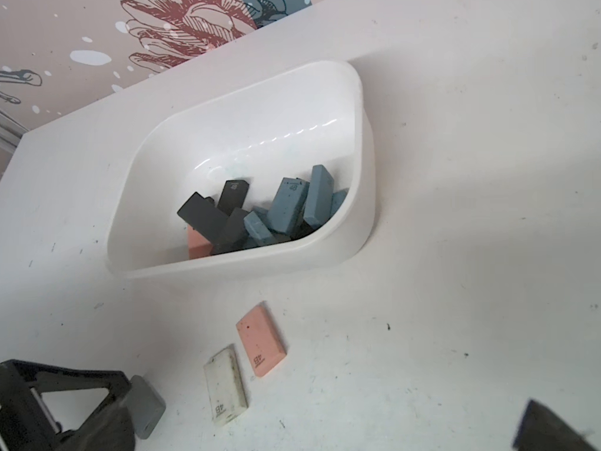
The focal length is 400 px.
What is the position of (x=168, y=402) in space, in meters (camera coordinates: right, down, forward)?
(-0.107, 0.134, 0.341)

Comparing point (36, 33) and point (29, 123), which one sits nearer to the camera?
point (36, 33)

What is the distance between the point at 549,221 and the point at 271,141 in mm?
256

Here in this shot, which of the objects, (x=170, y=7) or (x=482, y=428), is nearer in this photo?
(x=482, y=428)

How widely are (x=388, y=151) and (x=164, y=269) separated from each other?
0.661ft

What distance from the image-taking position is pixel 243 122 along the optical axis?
15.42 inches

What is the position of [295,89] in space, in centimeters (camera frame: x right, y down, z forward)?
(-0.3, -11.5, 35.1)

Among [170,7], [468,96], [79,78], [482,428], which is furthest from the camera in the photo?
[79,78]

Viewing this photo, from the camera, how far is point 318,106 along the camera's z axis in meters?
0.36

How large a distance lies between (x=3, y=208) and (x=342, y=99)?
0.60 m

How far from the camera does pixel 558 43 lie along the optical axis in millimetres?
296

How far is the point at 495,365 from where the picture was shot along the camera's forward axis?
0.768 feet

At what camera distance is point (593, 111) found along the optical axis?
262 mm

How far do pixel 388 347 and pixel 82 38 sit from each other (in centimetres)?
62.5

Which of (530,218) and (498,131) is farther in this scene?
(498,131)

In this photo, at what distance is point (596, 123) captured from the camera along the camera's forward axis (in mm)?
258

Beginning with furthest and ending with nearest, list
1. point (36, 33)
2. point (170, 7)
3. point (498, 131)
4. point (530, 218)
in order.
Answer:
1. point (36, 33)
2. point (170, 7)
3. point (498, 131)
4. point (530, 218)

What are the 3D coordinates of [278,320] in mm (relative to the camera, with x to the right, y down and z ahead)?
(-16, 69, 320)

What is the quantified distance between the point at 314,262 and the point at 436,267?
8.7 cm

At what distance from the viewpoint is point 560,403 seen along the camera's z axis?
21.2 centimetres

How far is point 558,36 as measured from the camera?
29.9 centimetres

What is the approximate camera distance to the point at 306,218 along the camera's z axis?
30.3cm

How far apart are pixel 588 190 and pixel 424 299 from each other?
0.12 meters
